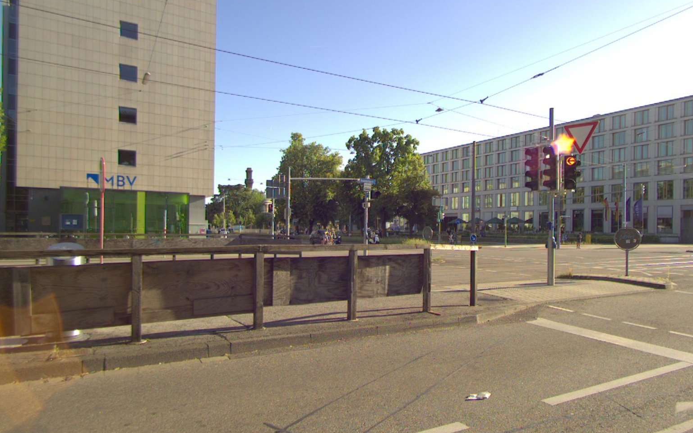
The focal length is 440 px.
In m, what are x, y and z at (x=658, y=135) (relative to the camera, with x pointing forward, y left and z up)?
(75.13, -52.86, 13.18)

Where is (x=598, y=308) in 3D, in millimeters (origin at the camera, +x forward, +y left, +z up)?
(8127, -4638, -1627)

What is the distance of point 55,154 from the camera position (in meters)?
33.5

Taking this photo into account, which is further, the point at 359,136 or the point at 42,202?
the point at 359,136

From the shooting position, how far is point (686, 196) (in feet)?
234

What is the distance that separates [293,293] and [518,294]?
550 cm

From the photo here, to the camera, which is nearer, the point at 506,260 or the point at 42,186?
the point at 506,260

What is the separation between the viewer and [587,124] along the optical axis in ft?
35.2

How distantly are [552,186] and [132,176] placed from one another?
29875mm

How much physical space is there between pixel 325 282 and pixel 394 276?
125 cm

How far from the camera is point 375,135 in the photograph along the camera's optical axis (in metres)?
68.8

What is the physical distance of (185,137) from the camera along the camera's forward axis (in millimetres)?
38176

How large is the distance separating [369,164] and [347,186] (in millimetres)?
6303

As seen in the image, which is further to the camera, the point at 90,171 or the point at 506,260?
the point at 90,171

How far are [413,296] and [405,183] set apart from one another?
50.4 metres

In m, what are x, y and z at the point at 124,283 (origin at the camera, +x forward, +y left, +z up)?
(5.03, 2.51, -0.73)

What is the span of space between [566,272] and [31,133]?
36.3 meters

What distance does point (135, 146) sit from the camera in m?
36.3

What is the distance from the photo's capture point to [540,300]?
8.85 m

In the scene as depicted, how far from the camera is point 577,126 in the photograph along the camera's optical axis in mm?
10912

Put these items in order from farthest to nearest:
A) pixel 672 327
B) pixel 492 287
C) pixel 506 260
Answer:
pixel 506 260, pixel 492 287, pixel 672 327

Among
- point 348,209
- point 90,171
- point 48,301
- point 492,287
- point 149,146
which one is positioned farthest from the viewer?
point 348,209

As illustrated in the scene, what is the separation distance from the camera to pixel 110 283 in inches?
194
